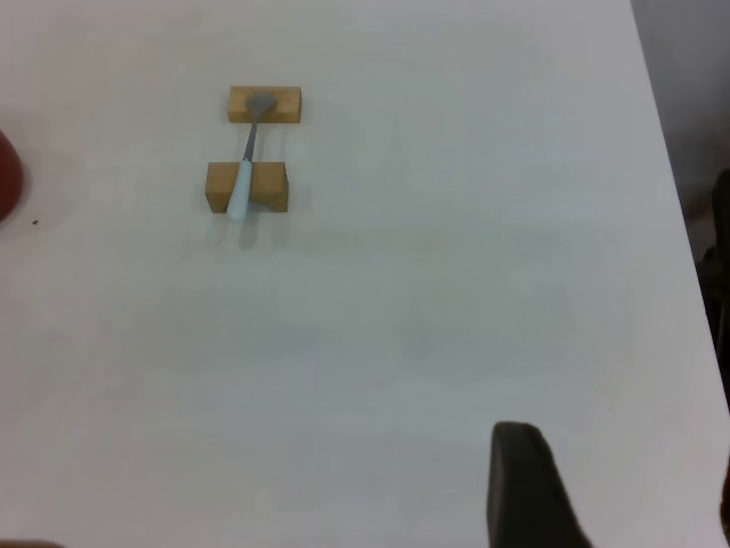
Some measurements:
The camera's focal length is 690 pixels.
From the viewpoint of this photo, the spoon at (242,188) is 20.7 inches away.
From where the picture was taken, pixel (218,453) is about 18.4 inches away.
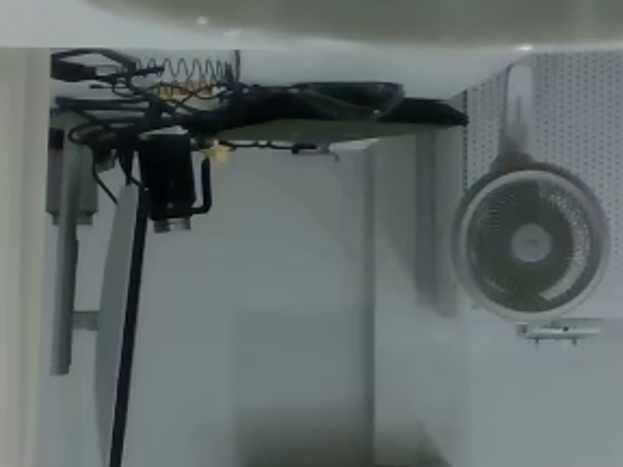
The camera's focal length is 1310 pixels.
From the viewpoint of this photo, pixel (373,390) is 125.9 inches away.
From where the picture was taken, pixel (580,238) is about 105.5 inches away.
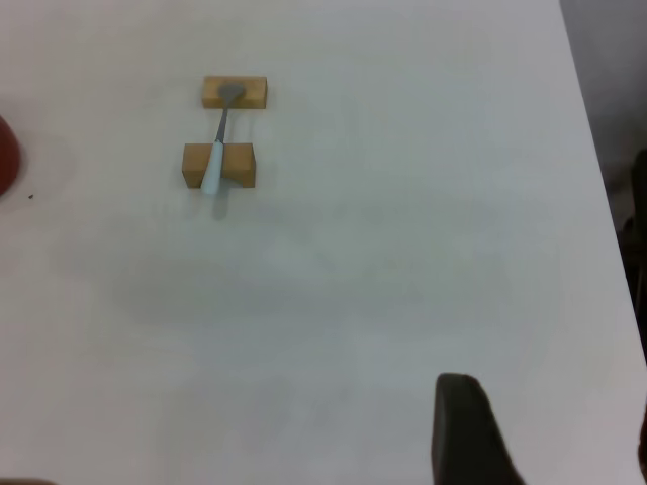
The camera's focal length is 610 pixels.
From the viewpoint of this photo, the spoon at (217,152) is 20.9 inches away.
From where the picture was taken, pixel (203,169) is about 21.2 inches away.
